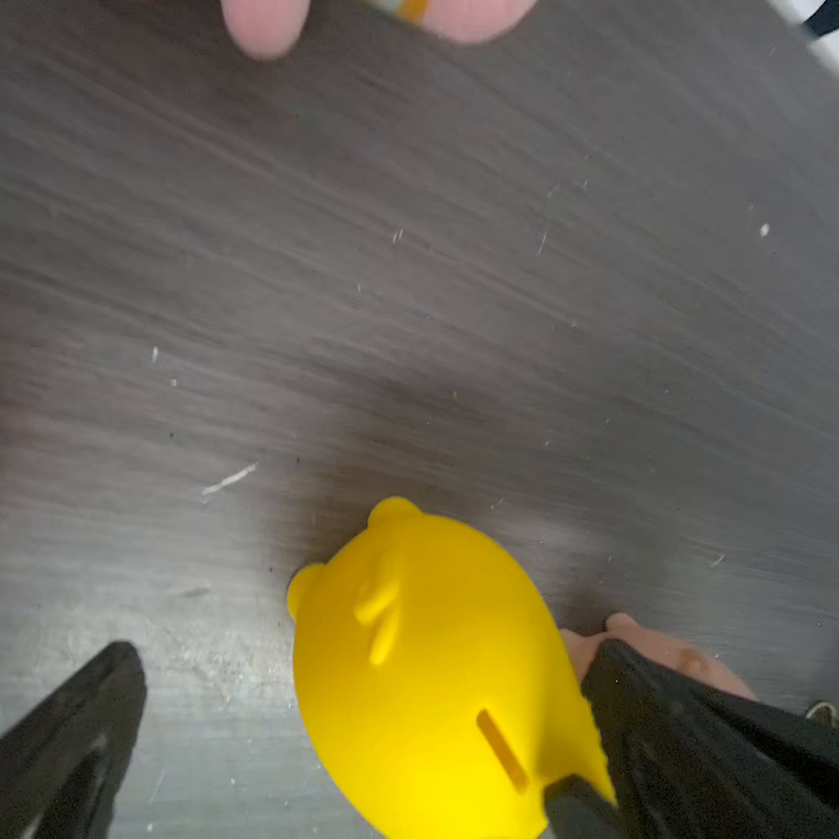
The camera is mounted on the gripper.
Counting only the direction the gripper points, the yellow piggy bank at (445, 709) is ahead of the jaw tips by 22 millimetres.
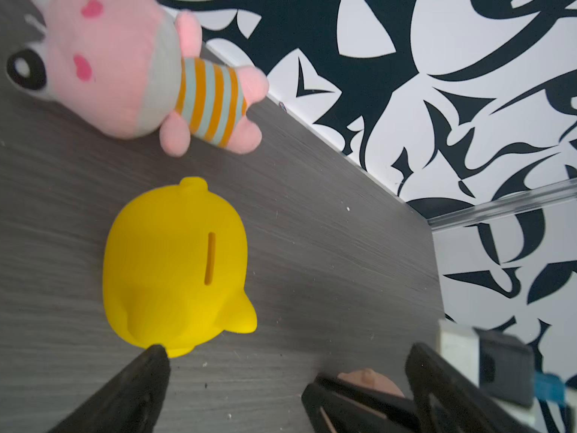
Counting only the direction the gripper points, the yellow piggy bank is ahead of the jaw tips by 64 millimetres.
